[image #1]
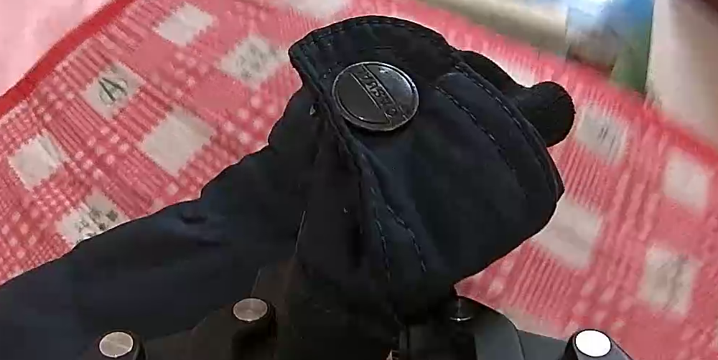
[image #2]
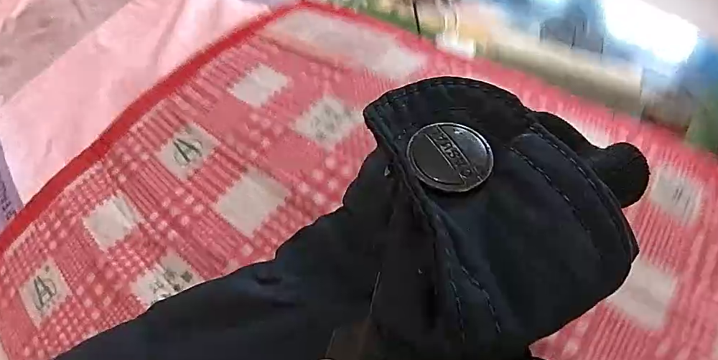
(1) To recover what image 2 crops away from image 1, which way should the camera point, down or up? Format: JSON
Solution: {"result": "down"}
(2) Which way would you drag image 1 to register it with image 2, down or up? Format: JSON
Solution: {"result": "down"}
